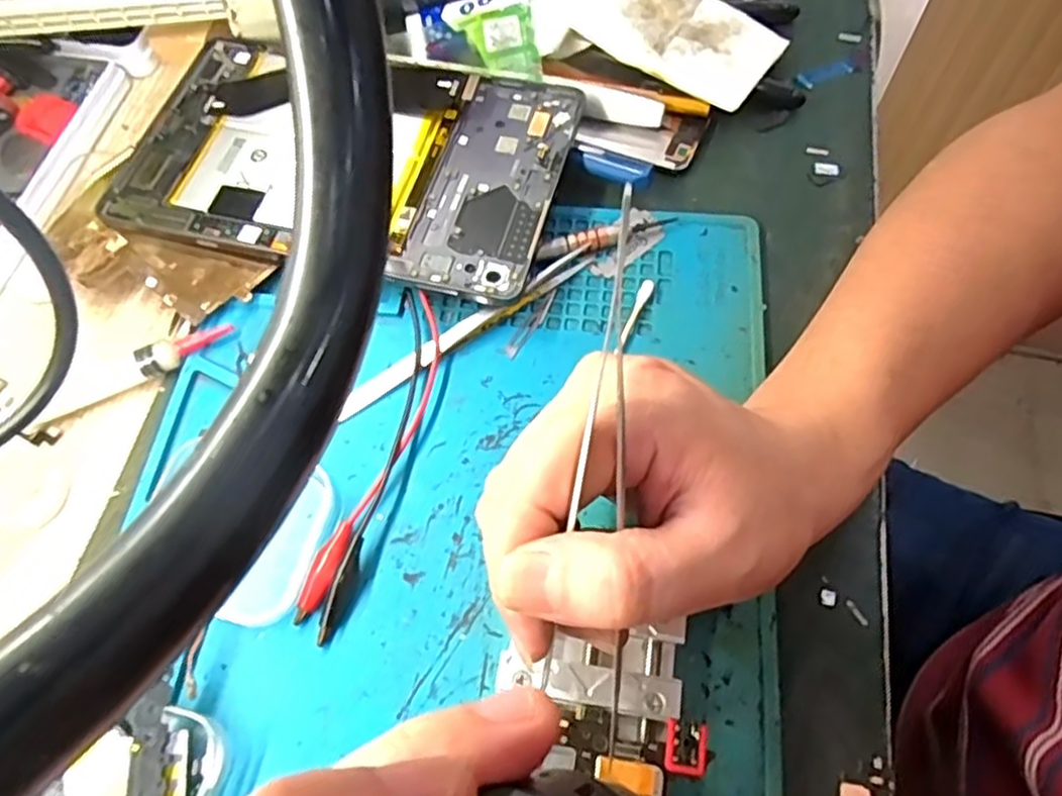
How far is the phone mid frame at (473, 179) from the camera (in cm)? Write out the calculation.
Edge pixels: (523, 82), (451, 295)
Real span ≈ 10.4 cm
Apparent span = √((523 - 451)² + (295 - 82)²) = 225 px
Focal length ≈ 710 px
Distance from the camera = focal length · real span / apparent span = 710 · 10.4 / 225 = 32.8 cm
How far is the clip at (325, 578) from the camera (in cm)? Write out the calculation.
Edge pixels: (345, 520), (299, 624)
Real span ≈ 4.2 cm
Apparent span = √((345 - 299)² + (624 - 520)²) = 114 px
Distance from the camera = focal length · real span / apparent span = 710 · 4.2 / 114 = 26.2 cm
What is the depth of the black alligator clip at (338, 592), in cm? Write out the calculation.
Edge pixels: (362, 537), (320, 647)
Real span ≈ 4.3 cm
Apparent span = √((362 - 320)² + (647 - 537)²) = 118 px
Distance from the camera = focal length · real span / apparent span = 710 · 4.3 / 118 = 25.9 cm
